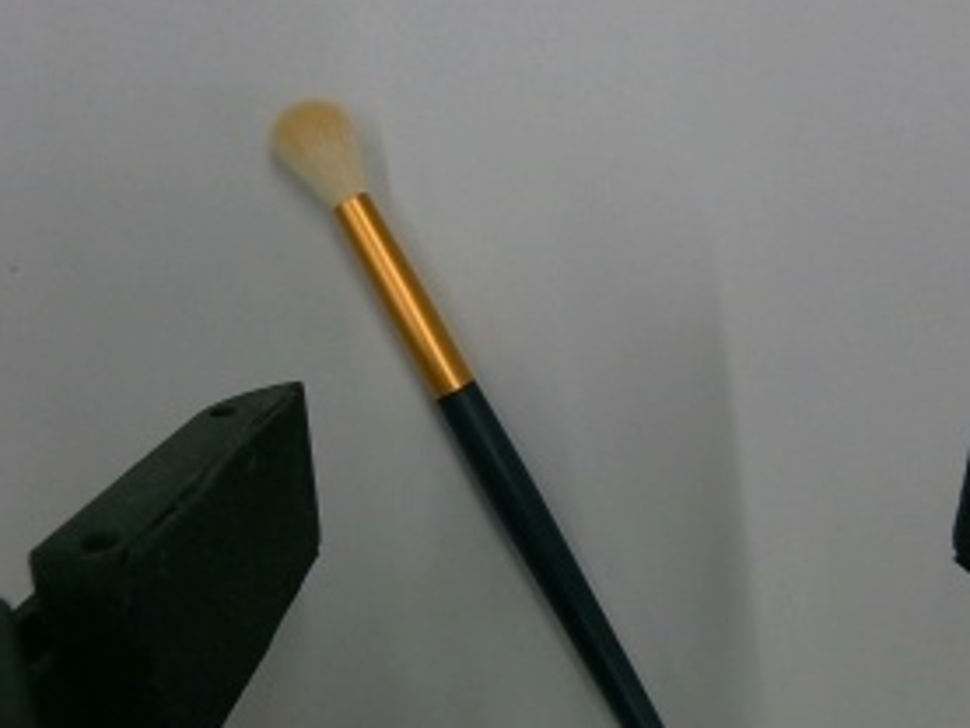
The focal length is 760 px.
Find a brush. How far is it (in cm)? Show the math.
Pixel: (316, 145)
Endpoints: (295, 105), (602, 694)
Size in pixels = √((602 - 295)² + (694 - 105)²) = 664 px
Real size ≈ 11.2 cm
Depth = focal length × real size / size in pixels = 760 × 11.2 / 664 = 12.8 cm
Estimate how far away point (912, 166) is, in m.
0.156
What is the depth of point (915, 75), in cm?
15.7
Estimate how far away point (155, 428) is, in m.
0.119
